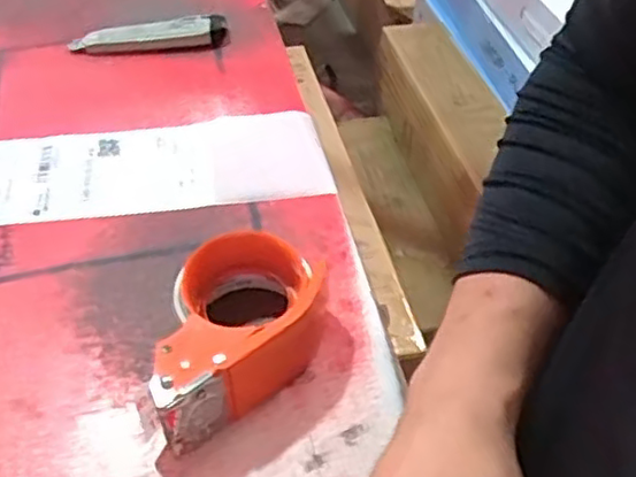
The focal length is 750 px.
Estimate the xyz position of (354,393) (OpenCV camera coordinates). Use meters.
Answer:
(0.024, 0.100, 0.492)

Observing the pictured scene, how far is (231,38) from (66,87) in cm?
17.1

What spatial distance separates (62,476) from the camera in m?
0.45

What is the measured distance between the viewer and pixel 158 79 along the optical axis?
70.9cm

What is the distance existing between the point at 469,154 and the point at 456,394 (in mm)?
824

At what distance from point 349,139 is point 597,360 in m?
0.90

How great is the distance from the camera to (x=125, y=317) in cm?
52.7

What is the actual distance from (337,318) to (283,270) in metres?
0.06

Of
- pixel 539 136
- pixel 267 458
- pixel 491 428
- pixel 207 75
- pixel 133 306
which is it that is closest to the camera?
pixel 491 428

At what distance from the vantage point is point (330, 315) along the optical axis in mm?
530

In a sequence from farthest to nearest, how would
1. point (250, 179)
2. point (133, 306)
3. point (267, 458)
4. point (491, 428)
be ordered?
point (250, 179), point (133, 306), point (267, 458), point (491, 428)

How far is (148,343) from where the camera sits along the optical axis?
0.52 metres

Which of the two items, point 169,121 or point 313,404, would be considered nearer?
point 313,404

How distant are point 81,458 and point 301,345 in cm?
15.8

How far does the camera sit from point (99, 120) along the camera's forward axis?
672mm

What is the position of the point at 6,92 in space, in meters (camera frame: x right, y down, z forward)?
(-0.293, -0.137, 0.686)

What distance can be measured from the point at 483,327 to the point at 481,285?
0.95 inches

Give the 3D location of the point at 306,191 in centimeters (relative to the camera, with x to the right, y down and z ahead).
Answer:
(-1.0, -3.9, 61.2)

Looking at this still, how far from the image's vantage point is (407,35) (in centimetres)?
116.7

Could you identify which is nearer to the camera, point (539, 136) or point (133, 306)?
point (539, 136)

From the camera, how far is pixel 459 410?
0.31 m

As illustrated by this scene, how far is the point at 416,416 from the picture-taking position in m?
0.32

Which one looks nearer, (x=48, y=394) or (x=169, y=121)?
(x=48, y=394)
